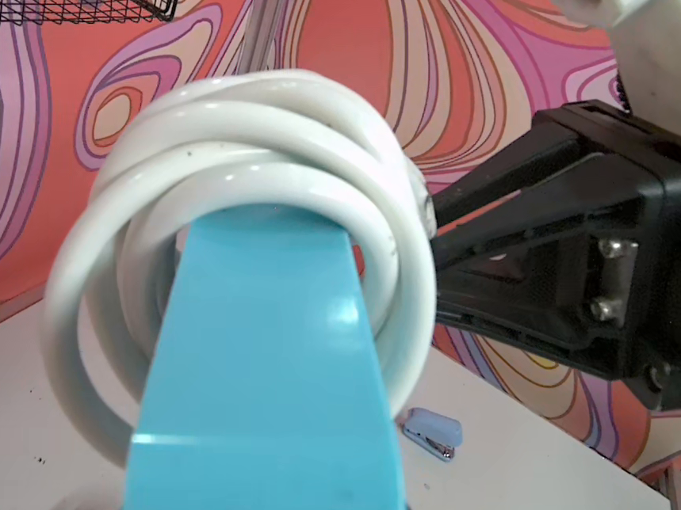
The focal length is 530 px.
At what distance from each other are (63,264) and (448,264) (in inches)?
4.99

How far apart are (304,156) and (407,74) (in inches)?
26.14

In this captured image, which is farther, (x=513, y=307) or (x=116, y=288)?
(x=513, y=307)

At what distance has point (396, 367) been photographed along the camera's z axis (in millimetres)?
111

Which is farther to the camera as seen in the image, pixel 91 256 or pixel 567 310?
pixel 567 310

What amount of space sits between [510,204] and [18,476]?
1.507ft

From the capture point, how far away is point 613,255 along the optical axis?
0.589 ft

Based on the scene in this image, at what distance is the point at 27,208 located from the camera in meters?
0.551

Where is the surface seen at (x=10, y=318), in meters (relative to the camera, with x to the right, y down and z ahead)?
(-0.364, 0.067, 0.547)

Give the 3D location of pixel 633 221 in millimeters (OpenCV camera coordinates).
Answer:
(84, -11, 172)

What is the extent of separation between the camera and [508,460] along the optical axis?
68.3 centimetres

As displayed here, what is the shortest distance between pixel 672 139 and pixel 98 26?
0.540 meters

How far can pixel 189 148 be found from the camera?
0.099m

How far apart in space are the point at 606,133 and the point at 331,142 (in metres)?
0.127

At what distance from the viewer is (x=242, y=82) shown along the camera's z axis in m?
0.114

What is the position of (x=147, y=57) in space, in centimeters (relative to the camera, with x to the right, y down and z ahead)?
(-24.0, -23.1, 61.3)

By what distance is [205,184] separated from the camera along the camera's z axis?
97 millimetres

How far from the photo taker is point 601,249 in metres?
0.182

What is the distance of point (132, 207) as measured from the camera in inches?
3.78

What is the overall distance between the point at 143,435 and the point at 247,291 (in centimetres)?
2.8

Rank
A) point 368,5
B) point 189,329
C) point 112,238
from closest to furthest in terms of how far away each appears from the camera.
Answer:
point 189,329, point 112,238, point 368,5

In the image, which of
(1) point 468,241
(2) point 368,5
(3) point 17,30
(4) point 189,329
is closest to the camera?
(4) point 189,329

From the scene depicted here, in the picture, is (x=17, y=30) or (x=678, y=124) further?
(x=17, y=30)
